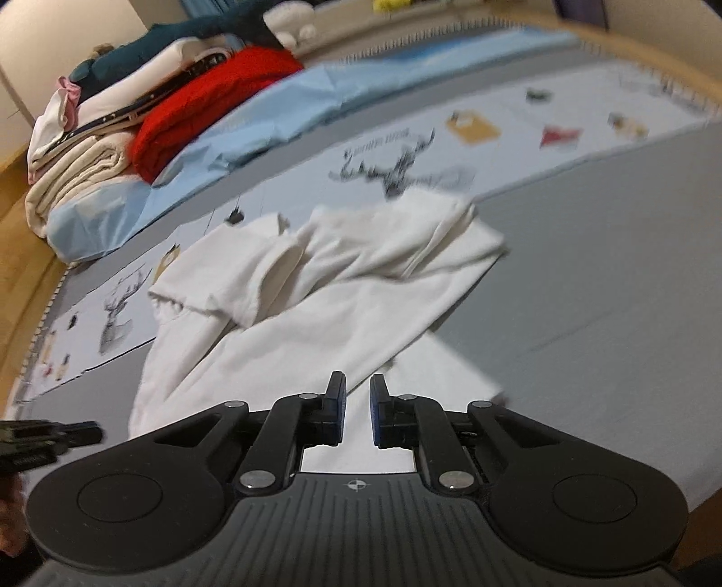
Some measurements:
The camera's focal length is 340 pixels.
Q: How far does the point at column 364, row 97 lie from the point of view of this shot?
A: Roughly 0.667m.
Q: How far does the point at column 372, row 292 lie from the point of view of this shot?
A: Roughly 0.325m.
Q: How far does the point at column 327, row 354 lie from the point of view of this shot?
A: Roughly 0.307m.
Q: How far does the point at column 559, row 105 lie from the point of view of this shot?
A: Roughly 0.427m.
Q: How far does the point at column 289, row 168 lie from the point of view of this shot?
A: Roughly 0.627m.
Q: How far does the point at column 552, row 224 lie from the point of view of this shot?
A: Roughly 0.298m.
